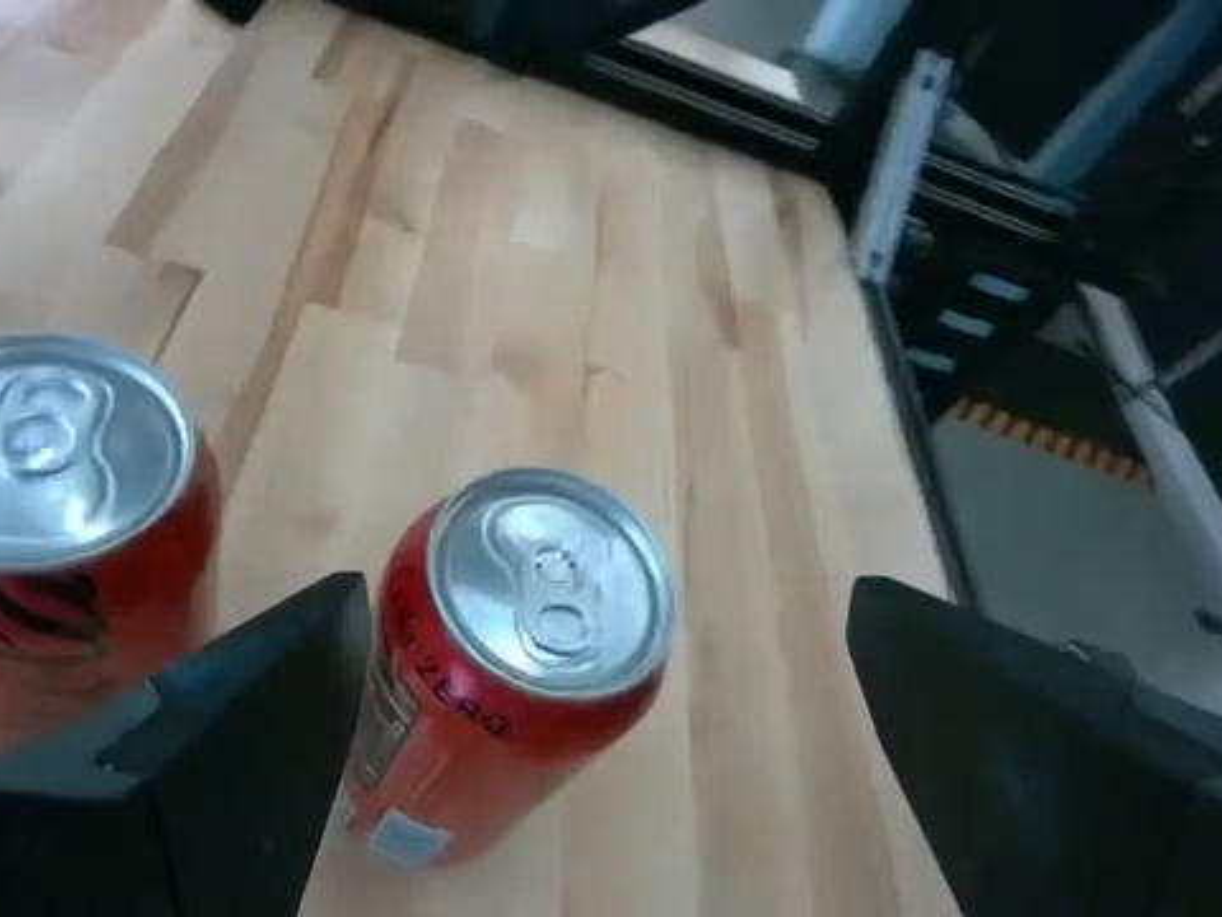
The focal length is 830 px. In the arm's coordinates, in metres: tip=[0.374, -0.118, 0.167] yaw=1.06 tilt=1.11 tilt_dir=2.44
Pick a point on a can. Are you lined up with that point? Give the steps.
Can: pixel (29, 505)
Where the gripper would land if lowered straight down: (362, 914)
Error right in the picture ≈ -0.086 m
Error up in the picture ≈ 0.031 m
Picture right, in the arm's axes = (cos(yaw), sin(yaw)) = (cos(1.06), sin(1.06)) = (0.489, 0.872)
Picture up, in the arm's axes = (-sin(yaw), cos(yaw)) = (-0.872, 0.489)
Move = error right × picture right + error up × picture up = -0.086 × (0.489, 0.872) + 0.031 × (-0.872, 0.489) = (-0.069, -0.060) m
New position = tip + move = (0.374, -0.118) + (-0.069, -0.060) = (0.305, -0.178) m
Distance to move = √((-0.069)² + (-0.060)²) = 0.091 m
Lined up (within 0.02 m)? 0.091 ≥ 0.02, so no
